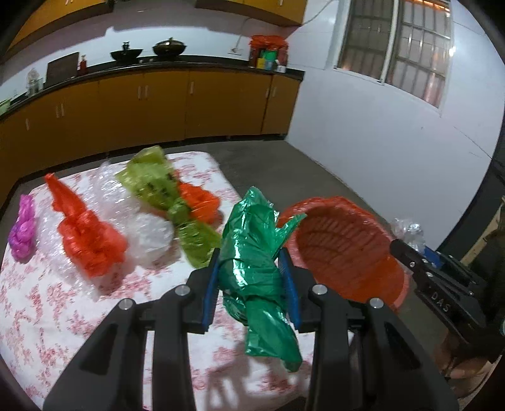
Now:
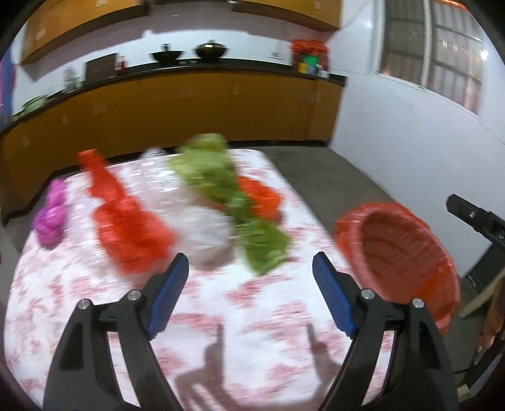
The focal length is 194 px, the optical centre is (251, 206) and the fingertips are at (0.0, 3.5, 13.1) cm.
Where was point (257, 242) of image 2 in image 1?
[195, 242]
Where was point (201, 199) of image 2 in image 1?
[147, 207]
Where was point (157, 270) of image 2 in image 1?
[115, 272]
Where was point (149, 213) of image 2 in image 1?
[105, 223]
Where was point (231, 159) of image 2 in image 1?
[176, 166]
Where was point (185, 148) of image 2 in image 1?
[130, 161]
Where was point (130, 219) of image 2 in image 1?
[89, 231]
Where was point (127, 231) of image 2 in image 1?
[88, 241]
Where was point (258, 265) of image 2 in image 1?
[198, 263]
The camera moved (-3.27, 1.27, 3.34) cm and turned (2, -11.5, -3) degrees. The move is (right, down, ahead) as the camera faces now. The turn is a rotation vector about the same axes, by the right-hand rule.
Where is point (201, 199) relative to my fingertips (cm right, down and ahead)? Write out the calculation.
Same point in image 1: (147, 207)
Lens distortion: large, but it mostly cancels out here
Corrected for the turn = (147, 207) rotated by (-2, 11.5, 3) degrees = (193, 209)
Parallax in y = 209 - 199 = 10 px
Pixels from centre = 209 - 206 = 3 px
Depth = (focal length * move down - pixels from centre * move ahead) / parallax = (194 * 1.27 - 3 * 3.34) / 10 = (246.38 - 10.02) / 10 = 236.36 / 10 = 23.6 cm
Right of the camera = (x - centre x) * depth / focal length = (201 - 251) * 23.6 / 194 = -6.1 cm
Down from the camera = (y - centre y) * depth / focal length = (199 - 206) * 23.6 / 194 = -0.9 cm
From the fingertips = (right, down, depth) - fingertips = (-6.1, -0.9, 23.6) - (0.0, 3.5, 13.1) = (-6.1, -4.4, 10.5) cm
Would the fingertips close on that exact spot? no
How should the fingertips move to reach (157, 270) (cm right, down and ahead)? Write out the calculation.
Same point in image 1: (115, 272)
Lens distortion: too large to triangulate
Estimated depth ~ 20.3 cm
Right of the camera ~ -11.1 cm
Down from the camera ~ 7.5 cm
From the fingertips = (right, down, depth) - fingertips = (-11.1, 7.5, 20.3) - (0.0, 3.5, 13.1) = (-11.1, 4.0, 7.2) cm
Would the fingertips close on that exact spot? no
